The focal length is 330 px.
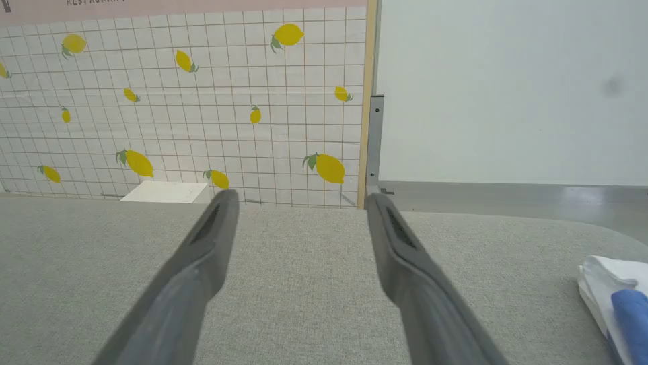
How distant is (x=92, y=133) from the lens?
3.117 ft

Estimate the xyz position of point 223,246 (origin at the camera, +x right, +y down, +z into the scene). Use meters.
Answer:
(-0.027, 0.017, 0.089)

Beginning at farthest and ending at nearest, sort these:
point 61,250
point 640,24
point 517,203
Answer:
point 517,203, point 640,24, point 61,250

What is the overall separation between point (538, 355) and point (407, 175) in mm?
905

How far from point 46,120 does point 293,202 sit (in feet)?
2.685

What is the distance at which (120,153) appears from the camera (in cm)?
97.8

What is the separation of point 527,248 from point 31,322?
1.596 ft

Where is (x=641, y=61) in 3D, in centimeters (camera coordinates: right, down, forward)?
(86.4, -32.9, 94.1)

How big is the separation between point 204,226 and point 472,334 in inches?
2.67

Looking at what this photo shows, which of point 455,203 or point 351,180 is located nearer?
point 351,180

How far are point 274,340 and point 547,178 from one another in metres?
1.141

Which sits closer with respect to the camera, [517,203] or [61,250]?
[61,250]

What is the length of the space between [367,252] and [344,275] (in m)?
0.045

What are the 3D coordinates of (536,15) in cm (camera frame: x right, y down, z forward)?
(56.3, -44.3, 90.8)

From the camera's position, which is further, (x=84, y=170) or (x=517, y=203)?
(x=517, y=203)

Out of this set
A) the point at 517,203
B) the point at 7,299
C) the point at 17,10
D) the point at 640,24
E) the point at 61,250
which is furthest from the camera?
the point at 517,203

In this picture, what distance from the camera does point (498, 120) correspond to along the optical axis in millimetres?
1037

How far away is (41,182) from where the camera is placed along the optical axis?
41.35 inches

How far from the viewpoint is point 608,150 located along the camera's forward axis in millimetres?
1060

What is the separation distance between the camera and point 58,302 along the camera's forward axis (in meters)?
0.280

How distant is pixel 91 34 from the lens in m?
0.816

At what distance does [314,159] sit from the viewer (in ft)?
3.089

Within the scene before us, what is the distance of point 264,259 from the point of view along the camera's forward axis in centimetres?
34.5
